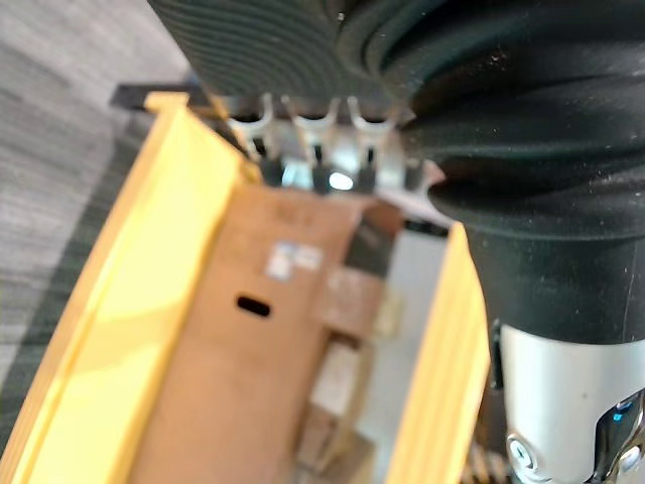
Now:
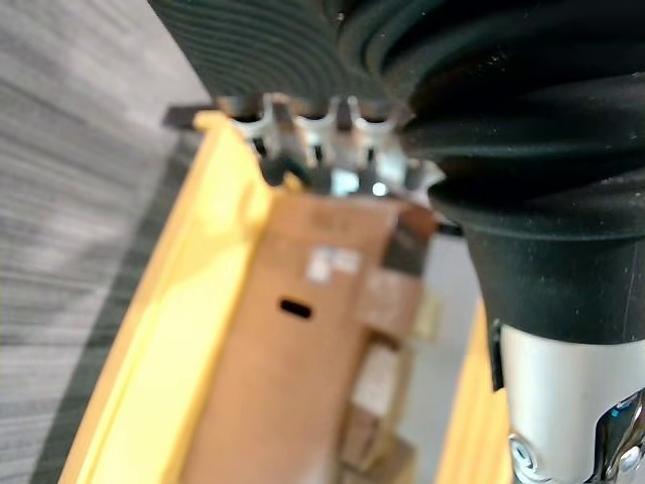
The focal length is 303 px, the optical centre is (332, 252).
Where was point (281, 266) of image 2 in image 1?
[240, 261]
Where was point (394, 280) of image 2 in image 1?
[355, 279]
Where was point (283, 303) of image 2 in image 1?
[240, 300]
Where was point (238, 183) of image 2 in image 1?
[194, 171]
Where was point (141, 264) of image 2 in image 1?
[83, 256]
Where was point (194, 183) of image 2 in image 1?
[143, 169]
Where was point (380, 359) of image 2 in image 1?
[340, 358]
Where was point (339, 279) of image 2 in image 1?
[299, 277]
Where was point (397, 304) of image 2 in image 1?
[357, 302]
